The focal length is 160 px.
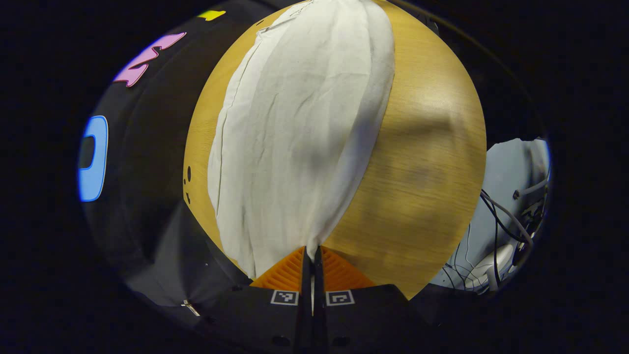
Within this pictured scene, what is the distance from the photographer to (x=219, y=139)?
22.2cm

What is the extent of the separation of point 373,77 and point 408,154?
75 millimetres

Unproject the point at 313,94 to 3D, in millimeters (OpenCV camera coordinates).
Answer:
(-1, -90, 127)

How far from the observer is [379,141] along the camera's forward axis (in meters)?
0.102

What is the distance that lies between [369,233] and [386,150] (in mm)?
72

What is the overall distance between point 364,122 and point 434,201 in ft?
0.265

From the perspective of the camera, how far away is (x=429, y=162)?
85 millimetres

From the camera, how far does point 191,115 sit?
42.9 cm

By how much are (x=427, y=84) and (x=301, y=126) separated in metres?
0.118

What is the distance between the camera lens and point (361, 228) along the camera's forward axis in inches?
4.46

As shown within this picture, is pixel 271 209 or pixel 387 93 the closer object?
pixel 387 93

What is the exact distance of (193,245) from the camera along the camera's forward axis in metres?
0.437

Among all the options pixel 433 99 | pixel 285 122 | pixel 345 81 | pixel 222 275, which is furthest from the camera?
pixel 222 275

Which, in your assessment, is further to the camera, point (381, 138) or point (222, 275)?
point (222, 275)

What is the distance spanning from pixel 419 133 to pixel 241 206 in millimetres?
213

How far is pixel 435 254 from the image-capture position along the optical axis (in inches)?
3.19

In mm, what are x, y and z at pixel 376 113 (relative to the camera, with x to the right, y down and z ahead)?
(44, -55, 99)

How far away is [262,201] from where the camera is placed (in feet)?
0.543

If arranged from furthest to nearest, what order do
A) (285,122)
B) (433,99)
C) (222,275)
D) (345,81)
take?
1. (222,275)
2. (285,122)
3. (345,81)
4. (433,99)

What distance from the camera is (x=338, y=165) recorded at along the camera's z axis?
0.379 ft

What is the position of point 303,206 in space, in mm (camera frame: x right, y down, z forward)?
(-10, 27, 138)

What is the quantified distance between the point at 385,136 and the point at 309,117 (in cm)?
6.9

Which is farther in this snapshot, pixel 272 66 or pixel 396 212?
pixel 272 66
